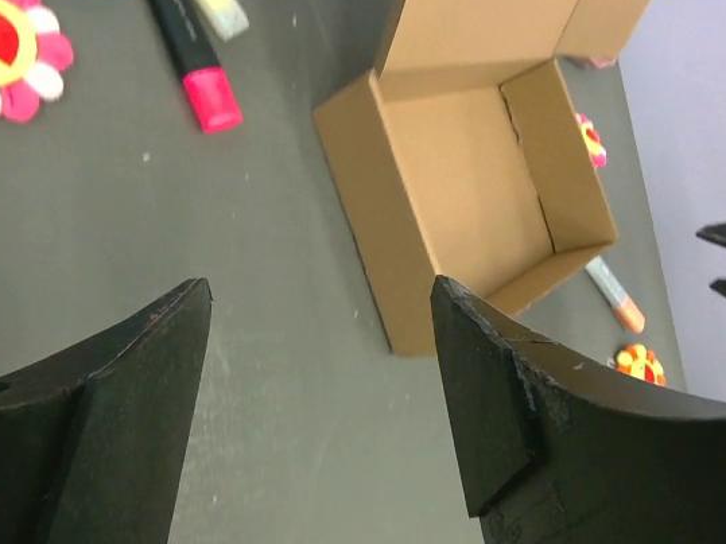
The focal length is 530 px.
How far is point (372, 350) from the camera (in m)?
0.358
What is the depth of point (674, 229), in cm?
73.1
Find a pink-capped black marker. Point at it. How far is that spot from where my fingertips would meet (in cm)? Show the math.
Where the fingertips would meet: pixel (318, 289), depth ~ 14.9 cm
Pink-capped black marker: pixel (202, 73), depth ~ 30.0 cm
Forward = object depth - fingertip depth = 30.0 - 14.9 = 15.1 cm
Right of the fingertips ~ -6.5 cm
Down from the fingertips ~ -10.4 cm
Straight-line distance = sqrt(forward**2 + right**2 + down**2) = sqrt(15.1**2 + (-6.5)**2 + (-10.4)**2) = 19.5 cm
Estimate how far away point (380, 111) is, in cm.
31.9
